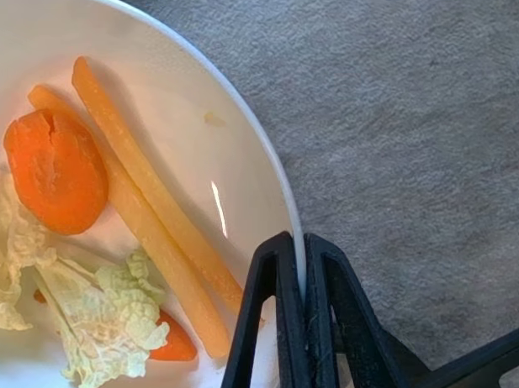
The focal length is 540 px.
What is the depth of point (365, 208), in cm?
76.1
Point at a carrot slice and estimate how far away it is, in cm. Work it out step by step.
Location: (56, 171)
Edge pixels: (37, 108), (79, 233)
Apparent span = √((79 − 37)² + (233 − 108)²) = 132 px
Real span ≈ 3.6 cm
Depth = focal length × real span / apparent span = 540 × 3.6 / 132 = 14.7 cm
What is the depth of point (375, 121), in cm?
71.9
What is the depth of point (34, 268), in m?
0.162
